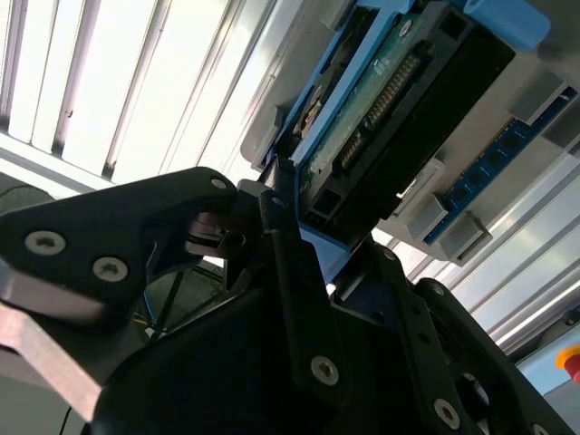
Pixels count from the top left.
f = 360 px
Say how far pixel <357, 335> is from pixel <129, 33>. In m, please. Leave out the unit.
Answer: 0.243
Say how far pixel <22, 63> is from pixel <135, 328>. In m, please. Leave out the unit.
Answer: 0.268
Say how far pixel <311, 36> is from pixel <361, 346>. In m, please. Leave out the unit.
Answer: 0.203
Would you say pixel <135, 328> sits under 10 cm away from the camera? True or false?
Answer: true
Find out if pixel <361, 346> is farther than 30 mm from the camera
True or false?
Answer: true
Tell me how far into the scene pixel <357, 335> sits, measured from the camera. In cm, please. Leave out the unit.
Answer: 8.6
